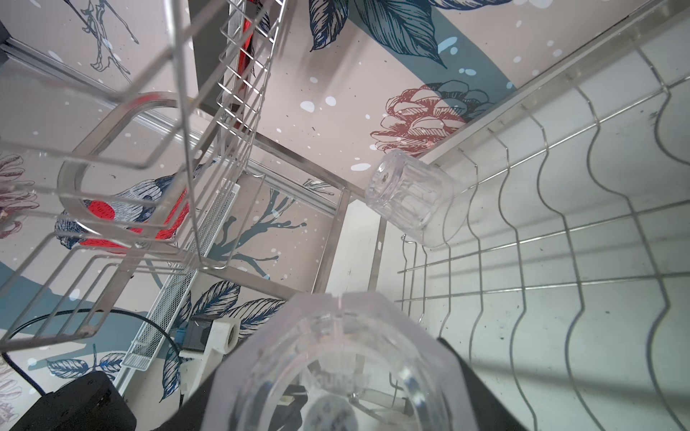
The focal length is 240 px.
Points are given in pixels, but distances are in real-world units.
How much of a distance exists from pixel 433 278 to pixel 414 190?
144 mm

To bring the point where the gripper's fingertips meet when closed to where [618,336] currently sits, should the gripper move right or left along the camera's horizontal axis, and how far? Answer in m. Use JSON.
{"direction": "right", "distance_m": 0.189}

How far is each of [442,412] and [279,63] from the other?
536mm

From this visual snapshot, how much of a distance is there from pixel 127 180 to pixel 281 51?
569mm

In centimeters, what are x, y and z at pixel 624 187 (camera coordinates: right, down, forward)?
(22.4, -1.8, 19.3)

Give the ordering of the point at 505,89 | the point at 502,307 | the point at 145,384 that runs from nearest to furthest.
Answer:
the point at 502,307, the point at 505,89, the point at 145,384

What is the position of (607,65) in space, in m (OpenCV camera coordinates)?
(0.264, -0.138, 0.242)

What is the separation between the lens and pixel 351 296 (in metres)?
0.081

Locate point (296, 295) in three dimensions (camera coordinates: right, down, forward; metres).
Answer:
(-0.016, 0.026, 0.081)

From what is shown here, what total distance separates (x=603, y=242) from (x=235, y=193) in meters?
0.727

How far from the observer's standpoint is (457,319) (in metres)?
0.277

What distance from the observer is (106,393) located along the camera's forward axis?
0.218m

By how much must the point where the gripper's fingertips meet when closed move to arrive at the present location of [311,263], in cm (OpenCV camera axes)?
(-11.0, 11.8, 74.6)

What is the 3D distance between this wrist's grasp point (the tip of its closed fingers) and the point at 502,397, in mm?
206

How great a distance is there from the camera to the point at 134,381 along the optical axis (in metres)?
0.589

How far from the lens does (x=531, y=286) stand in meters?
0.223

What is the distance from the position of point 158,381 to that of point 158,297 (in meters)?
0.202

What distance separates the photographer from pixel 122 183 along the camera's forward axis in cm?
66.4

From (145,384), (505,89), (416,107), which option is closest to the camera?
(505,89)

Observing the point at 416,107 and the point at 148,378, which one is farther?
the point at 148,378

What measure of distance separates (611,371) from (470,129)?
0.322 metres

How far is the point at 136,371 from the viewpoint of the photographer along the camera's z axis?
0.587 meters

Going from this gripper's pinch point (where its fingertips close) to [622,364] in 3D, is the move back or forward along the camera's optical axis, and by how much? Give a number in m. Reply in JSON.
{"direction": "forward", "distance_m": 0.065}

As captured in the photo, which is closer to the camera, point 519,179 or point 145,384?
point 519,179

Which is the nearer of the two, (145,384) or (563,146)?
(563,146)

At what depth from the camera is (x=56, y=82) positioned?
25.04 inches

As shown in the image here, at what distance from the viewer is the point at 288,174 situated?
2.653ft
